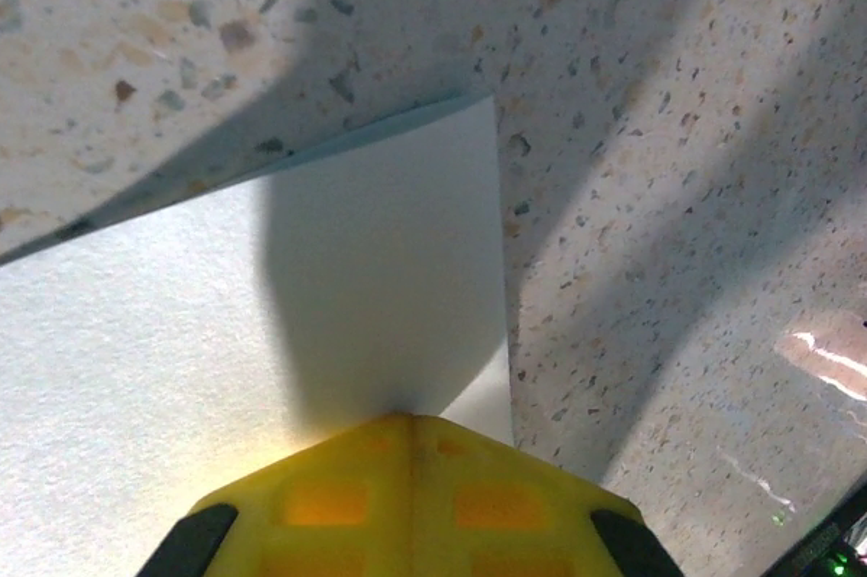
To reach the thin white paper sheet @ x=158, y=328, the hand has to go left.
